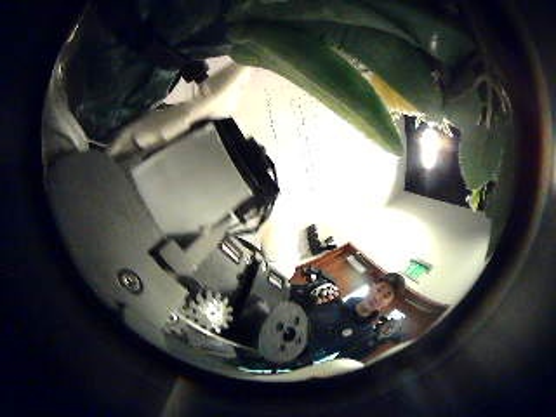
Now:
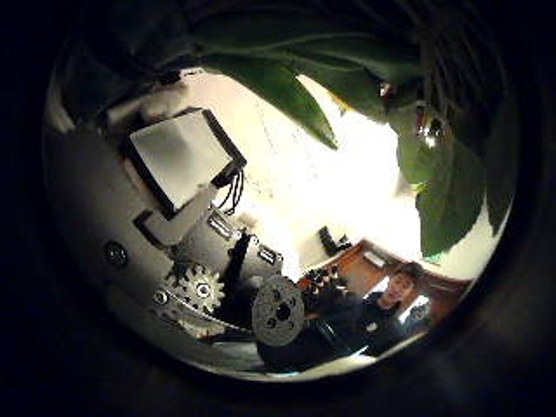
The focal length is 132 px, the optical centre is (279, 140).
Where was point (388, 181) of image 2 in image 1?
[383, 188]
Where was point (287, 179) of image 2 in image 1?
[285, 172]
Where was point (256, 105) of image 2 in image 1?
[266, 92]
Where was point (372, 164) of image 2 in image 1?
[370, 171]
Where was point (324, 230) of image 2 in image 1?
[311, 227]
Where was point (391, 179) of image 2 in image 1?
[387, 187]
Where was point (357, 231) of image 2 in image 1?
[344, 235]
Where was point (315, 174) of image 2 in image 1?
[313, 171]
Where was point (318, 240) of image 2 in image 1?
[305, 237]
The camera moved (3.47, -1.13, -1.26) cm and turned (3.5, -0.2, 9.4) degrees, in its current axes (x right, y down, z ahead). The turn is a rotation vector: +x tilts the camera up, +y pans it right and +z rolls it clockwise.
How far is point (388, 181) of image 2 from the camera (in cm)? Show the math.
Same point in image 1: (383, 188)
Lens distortion: too large to triangulate
Depth ≈ 137.4 cm
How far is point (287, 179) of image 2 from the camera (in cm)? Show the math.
Same point in image 1: (285, 172)
Lens distortion: small
Corrected for the turn = (285, 172) rotated by (-3.5, 0.2, -9.4) degrees = (291, 179)
Parallax in x = 291 − 287 = 4 px, too small to triangulate
Depth ≈ 109.0 cm
